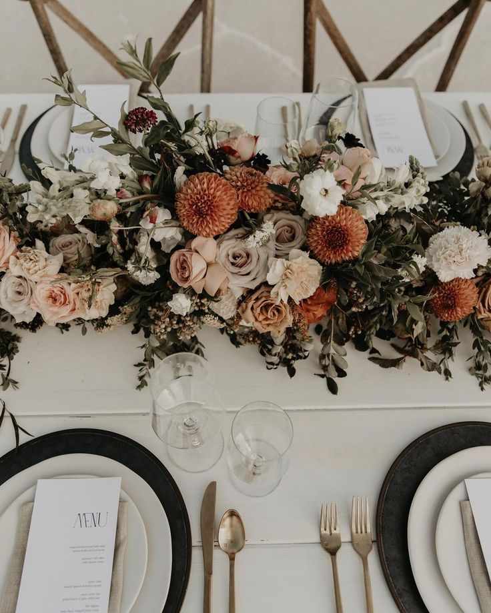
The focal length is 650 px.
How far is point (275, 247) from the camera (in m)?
0.972
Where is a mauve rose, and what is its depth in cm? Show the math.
Pixel: (243, 261)
Endpoints: (229, 231), (256, 286)
Size in pixels = sqrt((256 - 229)^2 + (286 - 231)^2) = 61 px
Actual size: about 9.1 cm
Depth = focal length * actual size / size in pixels = 650 * 9.1 / 61 = 97.0 cm
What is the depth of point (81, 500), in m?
0.968
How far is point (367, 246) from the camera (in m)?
0.927
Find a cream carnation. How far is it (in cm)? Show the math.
Pixel: (293, 276)
Endpoints: (271, 290), (318, 262)
Size in pixels = sqrt((318 - 271)^2 + (290 - 262)^2) = 55 px
Actual size: about 8.0 cm
Depth = focal length * actual size / size in pixels = 650 * 8.0 / 55 = 94.5 cm
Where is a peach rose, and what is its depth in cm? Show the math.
Pixel: (199, 267)
Endpoints: (181, 249), (221, 291)
Size in pixels = sqrt((221 - 181)^2 + (291 - 249)^2) = 58 px
Actual size: about 8.5 cm
Depth = focal length * actual size / size in pixels = 650 * 8.5 / 58 = 95.3 cm
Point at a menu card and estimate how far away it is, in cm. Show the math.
Pixel: (104, 110)
Endpoints: (67, 164), (113, 85)
Size in pixels = sqrt((113 - 67)^2 + (164 - 85)^2) = 91 px
Actual size: about 19.6 cm
Depth = focal length * actual size / size in pixels = 650 * 19.6 / 91 = 140.0 cm
